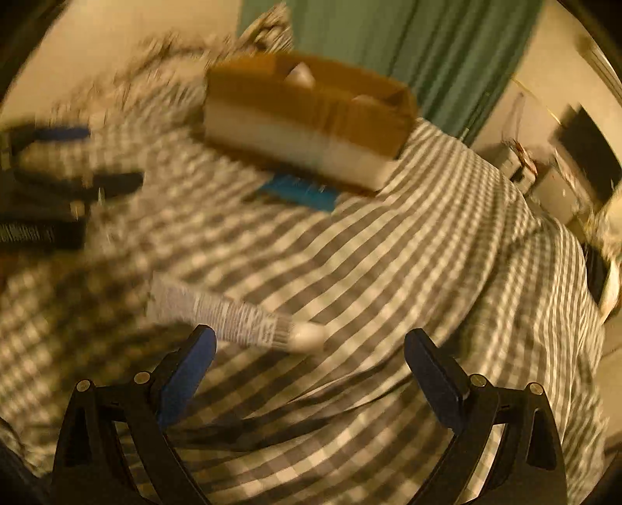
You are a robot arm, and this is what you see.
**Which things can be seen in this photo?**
A checked cloth, a tube, an open cardboard box, a flat blue item, a curtain, a dark screen and black gripper parts are in view.

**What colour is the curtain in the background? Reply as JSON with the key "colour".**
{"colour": "green"}

**For this image, determine the depth of the spot at 226,417.**
~11.5 cm

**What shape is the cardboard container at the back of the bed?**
A rectangular box

**Quick one: depth of the white printed tube located at 233,315?**
~13.1 cm

**Roughly how far is the spot at 208,448 from the white printed tube located at 233,315 in the actual scene?**
~8.8 cm

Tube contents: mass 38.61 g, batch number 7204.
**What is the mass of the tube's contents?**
38.61 g

